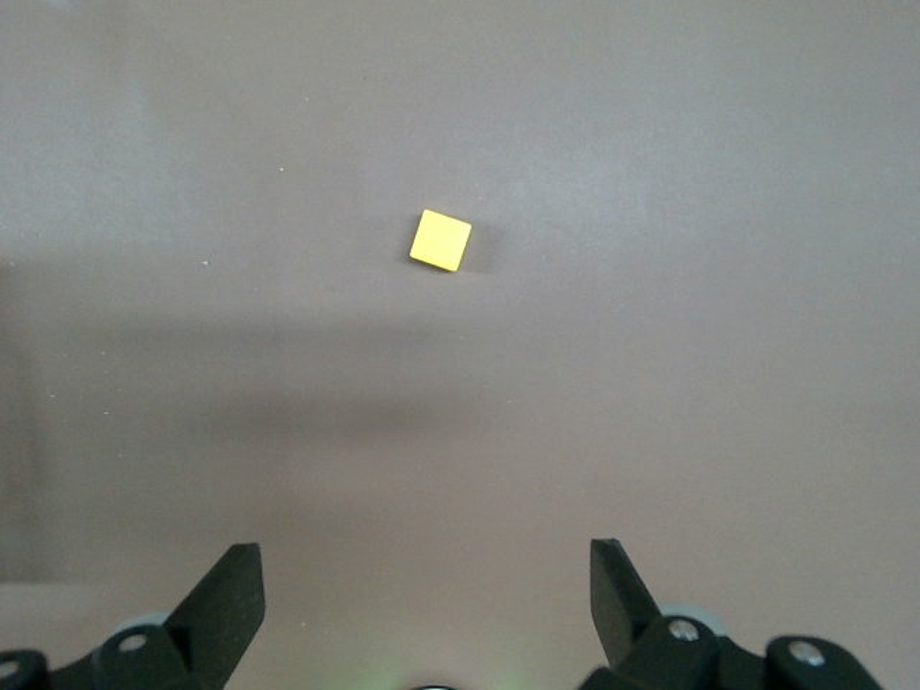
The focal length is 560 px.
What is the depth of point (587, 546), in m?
0.664
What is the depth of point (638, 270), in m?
0.602
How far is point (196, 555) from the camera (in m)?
0.684
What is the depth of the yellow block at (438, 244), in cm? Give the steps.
Physical size ~ 5.0 cm
Opposite edges: (432, 263), (448, 217)
Size in pixels = sqrt((448 - 432)**2 + (263 - 217)**2) = 49 px
Distance = focal length * physical size / size in pixels = 560 * 5.0 / 49 = 57.1 cm
